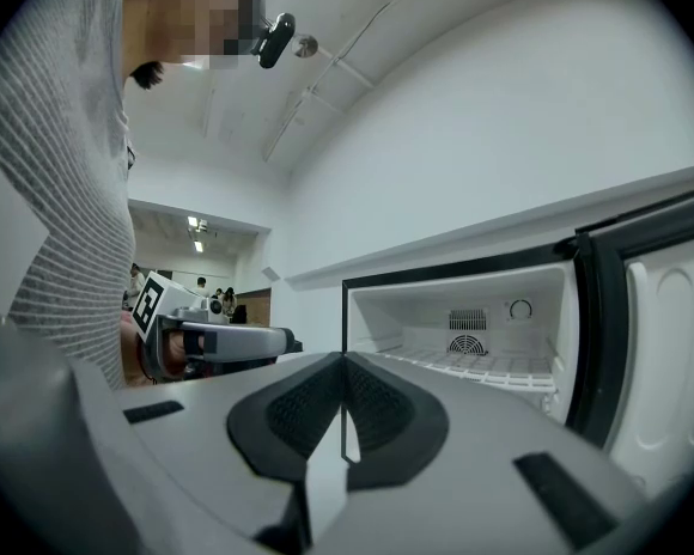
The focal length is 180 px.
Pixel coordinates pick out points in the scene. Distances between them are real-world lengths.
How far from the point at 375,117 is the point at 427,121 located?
0.587m

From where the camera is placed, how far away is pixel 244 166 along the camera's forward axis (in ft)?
6.750

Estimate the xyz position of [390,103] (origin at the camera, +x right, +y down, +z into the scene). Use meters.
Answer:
(0.361, -1.377, 1.063)

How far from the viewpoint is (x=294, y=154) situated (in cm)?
221.5

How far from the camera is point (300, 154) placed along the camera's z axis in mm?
2229

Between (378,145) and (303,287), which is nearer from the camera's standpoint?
(378,145)

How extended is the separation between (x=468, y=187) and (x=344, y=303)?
0.805 meters

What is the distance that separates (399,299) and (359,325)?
0.138 metres

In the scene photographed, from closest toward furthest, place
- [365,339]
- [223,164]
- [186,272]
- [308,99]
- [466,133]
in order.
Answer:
[365,339] < [466,133] < [308,99] < [223,164] < [186,272]

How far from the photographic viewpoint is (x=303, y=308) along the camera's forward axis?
2013mm

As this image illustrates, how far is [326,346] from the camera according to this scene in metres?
1.618

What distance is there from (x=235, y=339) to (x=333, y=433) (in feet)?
2.129

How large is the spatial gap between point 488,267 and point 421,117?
1.242m

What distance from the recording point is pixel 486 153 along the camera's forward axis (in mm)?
618

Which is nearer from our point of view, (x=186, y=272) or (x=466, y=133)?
(x=466, y=133)

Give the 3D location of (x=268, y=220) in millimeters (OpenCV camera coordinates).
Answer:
(-1054, -759, 2239)

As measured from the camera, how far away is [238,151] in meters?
2.005

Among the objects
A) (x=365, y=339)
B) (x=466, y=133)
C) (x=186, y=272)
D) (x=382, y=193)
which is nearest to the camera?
(x=365, y=339)

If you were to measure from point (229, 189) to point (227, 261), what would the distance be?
4.148 metres

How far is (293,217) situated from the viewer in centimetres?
220.5

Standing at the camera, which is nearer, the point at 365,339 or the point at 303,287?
the point at 365,339

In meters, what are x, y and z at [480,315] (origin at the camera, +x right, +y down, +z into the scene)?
(0.306, 0.090, 0.362)

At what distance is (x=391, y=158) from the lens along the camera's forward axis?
1.058 metres
